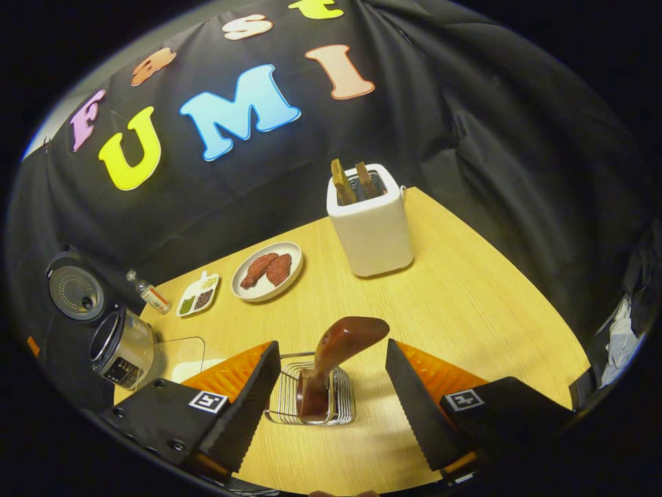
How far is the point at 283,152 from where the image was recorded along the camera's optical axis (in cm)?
62.0

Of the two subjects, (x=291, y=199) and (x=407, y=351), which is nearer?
(x=407, y=351)

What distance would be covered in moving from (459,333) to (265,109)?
0.786 meters

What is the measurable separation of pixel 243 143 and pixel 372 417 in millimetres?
787

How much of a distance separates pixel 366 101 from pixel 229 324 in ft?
2.710

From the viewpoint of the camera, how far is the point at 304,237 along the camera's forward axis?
607mm

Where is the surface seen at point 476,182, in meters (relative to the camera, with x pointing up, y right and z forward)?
(0.261, 0.500, 0.611)

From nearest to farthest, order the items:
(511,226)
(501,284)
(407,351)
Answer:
1. (407,351)
2. (501,284)
3. (511,226)

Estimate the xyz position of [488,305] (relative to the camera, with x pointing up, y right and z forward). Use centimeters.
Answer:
(-9.3, 23.2, 25.5)

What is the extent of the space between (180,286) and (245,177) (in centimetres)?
49.5

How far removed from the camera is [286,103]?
542 millimetres

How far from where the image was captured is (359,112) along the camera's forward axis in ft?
1.944

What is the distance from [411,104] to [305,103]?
1.184 feet

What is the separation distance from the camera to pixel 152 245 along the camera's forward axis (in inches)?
26.22

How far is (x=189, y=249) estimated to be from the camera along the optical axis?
0.707 m

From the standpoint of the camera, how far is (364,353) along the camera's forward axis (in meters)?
0.275

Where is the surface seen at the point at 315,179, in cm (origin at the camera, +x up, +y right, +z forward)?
(24.9, -5.0, 68.0)

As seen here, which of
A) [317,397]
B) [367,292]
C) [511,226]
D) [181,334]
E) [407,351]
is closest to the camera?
[407,351]

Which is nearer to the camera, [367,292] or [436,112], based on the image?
[367,292]

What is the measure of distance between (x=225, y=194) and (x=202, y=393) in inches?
27.78

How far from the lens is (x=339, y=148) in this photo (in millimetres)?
645

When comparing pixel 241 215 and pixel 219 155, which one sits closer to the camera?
pixel 219 155

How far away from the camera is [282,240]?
0.638 meters
